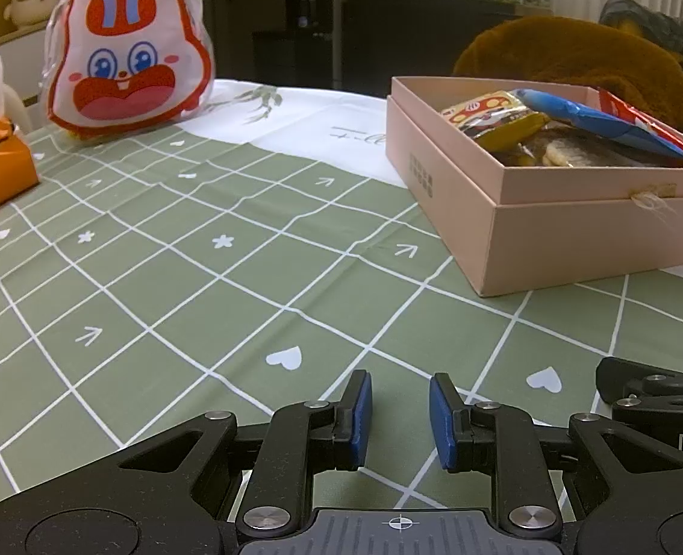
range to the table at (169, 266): 0.25 metres
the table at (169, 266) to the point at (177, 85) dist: 0.32 metres
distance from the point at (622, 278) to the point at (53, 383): 0.31 metres
